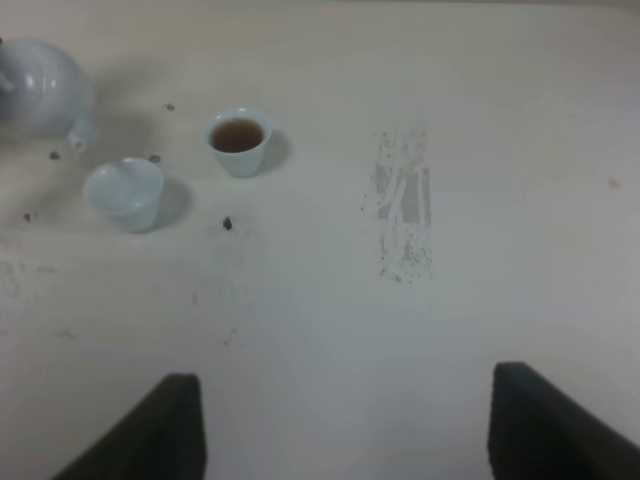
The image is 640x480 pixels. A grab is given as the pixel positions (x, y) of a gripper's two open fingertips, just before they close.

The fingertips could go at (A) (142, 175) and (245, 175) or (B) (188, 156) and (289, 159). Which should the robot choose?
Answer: B

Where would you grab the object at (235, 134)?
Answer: [[201, 166], [278, 141]]

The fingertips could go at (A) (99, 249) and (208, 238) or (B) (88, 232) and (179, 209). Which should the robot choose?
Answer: B

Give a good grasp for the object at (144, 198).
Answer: [[80, 225], [183, 194]]

